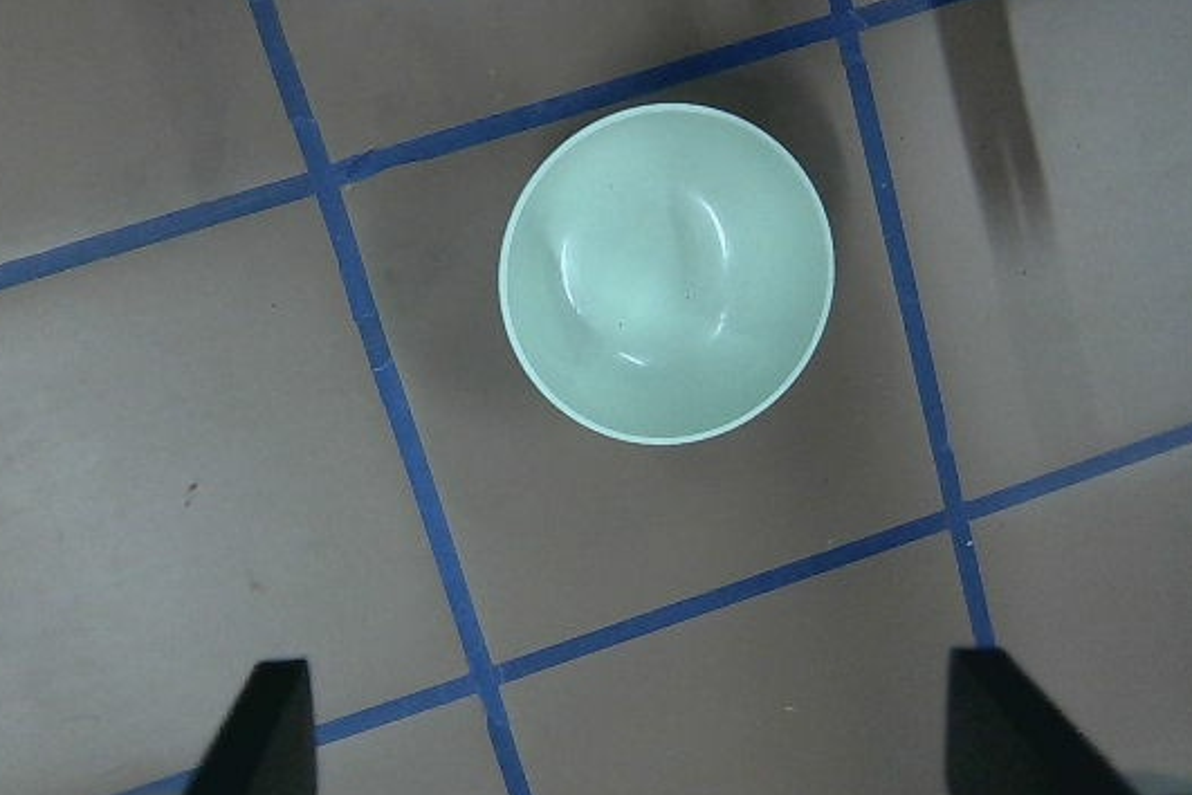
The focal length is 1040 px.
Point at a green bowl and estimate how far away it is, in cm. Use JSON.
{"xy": [667, 254], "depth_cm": 45.8}
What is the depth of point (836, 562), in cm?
49.9
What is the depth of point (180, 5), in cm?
42.5
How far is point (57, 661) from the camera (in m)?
0.454
